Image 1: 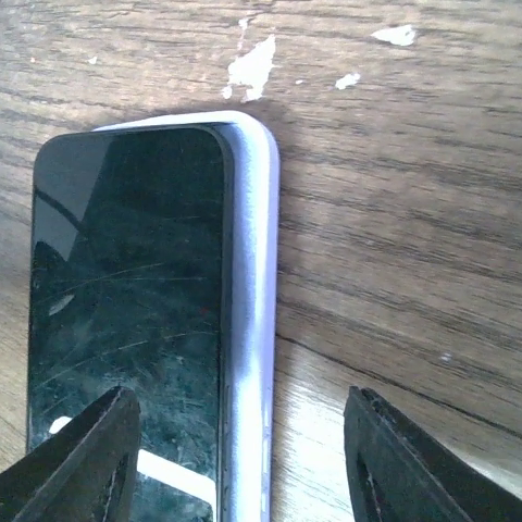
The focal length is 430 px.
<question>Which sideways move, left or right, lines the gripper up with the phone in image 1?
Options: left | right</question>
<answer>left</answer>
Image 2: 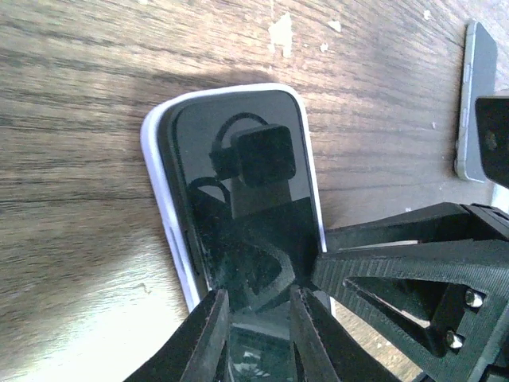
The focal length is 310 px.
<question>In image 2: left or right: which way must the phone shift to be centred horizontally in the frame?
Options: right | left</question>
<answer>left</answer>
